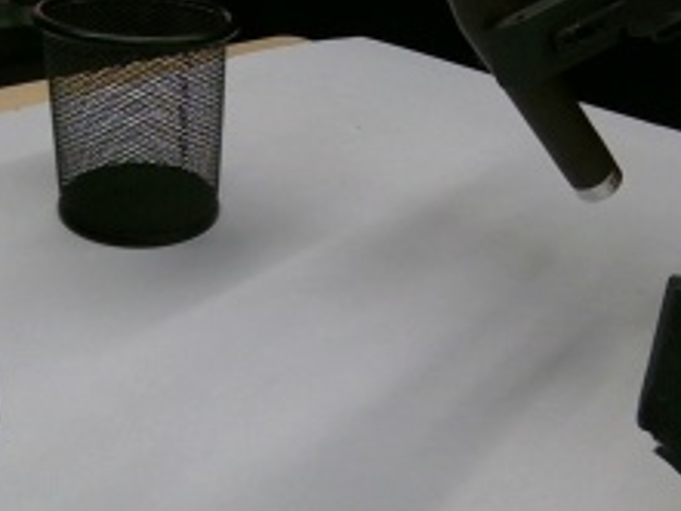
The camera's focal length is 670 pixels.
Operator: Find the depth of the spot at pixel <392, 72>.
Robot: ~24.4 inches
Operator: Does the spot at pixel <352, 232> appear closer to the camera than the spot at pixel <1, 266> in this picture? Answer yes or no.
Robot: no
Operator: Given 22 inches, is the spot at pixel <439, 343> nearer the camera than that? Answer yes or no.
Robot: yes
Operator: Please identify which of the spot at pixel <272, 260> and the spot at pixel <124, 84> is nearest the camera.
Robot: the spot at pixel <124, 84>
